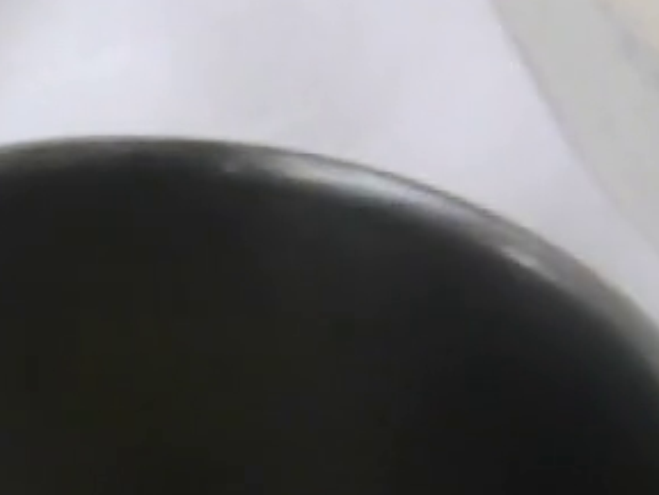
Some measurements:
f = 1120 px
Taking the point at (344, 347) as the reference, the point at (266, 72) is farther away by 11.5in.
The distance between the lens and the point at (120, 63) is 15.7in.
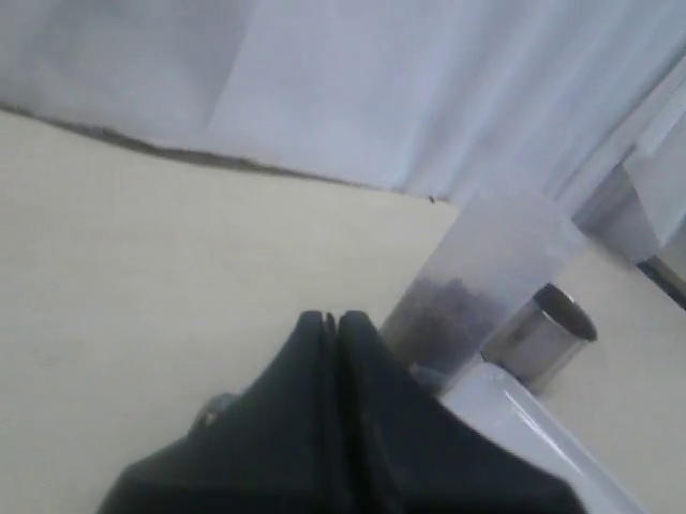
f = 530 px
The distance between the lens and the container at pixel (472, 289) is 14.7in.
